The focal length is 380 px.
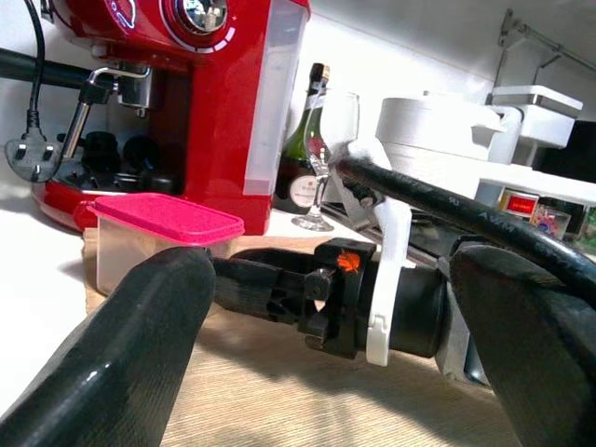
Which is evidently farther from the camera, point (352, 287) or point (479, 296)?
point (352, 287)

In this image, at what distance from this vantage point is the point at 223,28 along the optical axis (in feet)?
1.216

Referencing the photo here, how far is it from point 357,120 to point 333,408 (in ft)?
1.476

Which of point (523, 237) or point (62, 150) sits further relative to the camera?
point (62, 150)

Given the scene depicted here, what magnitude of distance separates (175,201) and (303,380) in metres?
0.171

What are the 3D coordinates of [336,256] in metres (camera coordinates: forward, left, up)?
(0.198, -0.017, -0.016)

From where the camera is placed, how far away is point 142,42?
0.344 m

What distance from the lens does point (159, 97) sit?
1.416 ft

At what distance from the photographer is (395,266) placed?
18.4cm

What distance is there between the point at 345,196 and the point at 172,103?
0.314 metres

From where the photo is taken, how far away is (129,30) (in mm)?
333

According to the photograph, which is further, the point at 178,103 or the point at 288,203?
the point at 288,203

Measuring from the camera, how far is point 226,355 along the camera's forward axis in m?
0.221

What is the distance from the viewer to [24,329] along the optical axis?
0.720 ft

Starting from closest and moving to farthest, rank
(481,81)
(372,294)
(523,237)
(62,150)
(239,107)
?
(523,237) → (372,294) → (62,150) → (239,107) → (481,81)

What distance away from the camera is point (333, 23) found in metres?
0.702

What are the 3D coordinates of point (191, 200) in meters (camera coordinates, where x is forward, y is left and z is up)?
(0.418, 0.125, 0.028)

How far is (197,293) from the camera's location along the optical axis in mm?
85

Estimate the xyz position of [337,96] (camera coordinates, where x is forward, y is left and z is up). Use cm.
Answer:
(57.9, -5.1, 19.9)

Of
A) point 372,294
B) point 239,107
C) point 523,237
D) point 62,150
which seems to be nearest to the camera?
point 523,237

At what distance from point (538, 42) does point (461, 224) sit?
1.179m

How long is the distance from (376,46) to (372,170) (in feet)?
2.567

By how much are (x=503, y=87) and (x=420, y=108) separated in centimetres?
53.4
